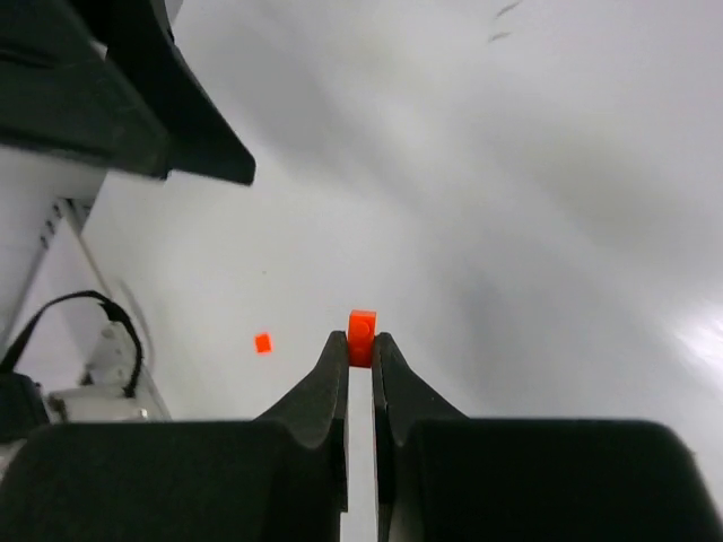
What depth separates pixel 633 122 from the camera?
0.24 m

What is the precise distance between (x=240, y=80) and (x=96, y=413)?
0.36 metres

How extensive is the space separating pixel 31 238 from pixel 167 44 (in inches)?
24.57

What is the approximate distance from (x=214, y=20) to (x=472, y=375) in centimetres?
42.8

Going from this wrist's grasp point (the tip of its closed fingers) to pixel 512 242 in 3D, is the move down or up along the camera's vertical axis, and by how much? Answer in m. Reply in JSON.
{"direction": "up", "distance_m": 0.043}

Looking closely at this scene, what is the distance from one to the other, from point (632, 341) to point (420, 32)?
24.8 cm

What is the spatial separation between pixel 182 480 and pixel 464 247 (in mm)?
275

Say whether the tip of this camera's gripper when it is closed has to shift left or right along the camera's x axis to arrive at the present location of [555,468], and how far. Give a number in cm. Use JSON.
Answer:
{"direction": "right", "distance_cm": 1.6}

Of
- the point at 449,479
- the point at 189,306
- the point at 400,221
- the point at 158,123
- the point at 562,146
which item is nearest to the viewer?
the point at 449,479

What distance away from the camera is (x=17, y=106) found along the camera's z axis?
0.381ft

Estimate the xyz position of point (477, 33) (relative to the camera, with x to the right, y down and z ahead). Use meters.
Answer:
(0.071, -0.161, 0.292)

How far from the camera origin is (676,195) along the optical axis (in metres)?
0.23

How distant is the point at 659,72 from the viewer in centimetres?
23.5

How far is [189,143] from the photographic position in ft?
0.69

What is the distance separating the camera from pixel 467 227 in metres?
0.29

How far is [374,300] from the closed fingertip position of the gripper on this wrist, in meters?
0.18

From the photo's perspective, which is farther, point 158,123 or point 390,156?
point 390,156

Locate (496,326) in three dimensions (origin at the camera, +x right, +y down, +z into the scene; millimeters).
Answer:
(80, 32, 280)

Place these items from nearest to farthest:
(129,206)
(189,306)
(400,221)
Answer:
1. (400,221)
2. (189,306)
3. (129,206)

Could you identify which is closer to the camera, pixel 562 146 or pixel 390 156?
pixel 562 146

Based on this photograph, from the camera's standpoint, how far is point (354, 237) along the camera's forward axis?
0.34 m

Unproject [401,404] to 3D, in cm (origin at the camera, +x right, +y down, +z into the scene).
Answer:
(0.6, 2.4, 8.4)

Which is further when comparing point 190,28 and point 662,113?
point 190,28

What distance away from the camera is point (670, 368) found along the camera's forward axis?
22.8cm

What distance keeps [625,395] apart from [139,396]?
0.47 metres

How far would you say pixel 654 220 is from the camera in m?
0.23

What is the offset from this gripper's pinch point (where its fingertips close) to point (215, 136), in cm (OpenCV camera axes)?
(-7.1, -8.9, 6.2)
